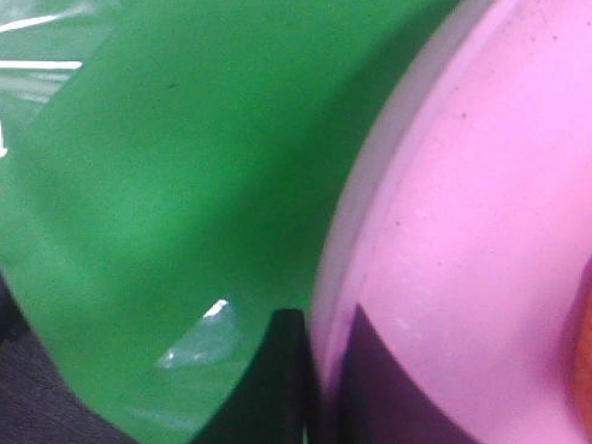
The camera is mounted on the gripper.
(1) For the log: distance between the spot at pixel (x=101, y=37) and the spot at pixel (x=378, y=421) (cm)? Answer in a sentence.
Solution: The distance from the spot at pixel (x=101, y=37) to the spot at pixel (x=378, y=421) is 13.8 cm.
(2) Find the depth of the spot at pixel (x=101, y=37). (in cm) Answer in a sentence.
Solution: The spot at pixel (x=101, y=37) is at a depth of 17.2 cm.
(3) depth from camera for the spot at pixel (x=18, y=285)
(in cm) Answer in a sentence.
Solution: In camera coordinates, the spot at pixel (x=18, y=285) has a depth of 18.8 cm.
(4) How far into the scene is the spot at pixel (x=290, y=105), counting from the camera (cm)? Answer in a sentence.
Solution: From the lens, the spot at pixel (x=290, y=105) is about 19.4 cm away.
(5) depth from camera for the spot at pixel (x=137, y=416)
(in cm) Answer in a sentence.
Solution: In camera coordinates, the spot at pixel (x=137, y=416) has a depth of 21.3 cm.
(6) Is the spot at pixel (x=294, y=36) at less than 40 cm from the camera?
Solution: Yep.
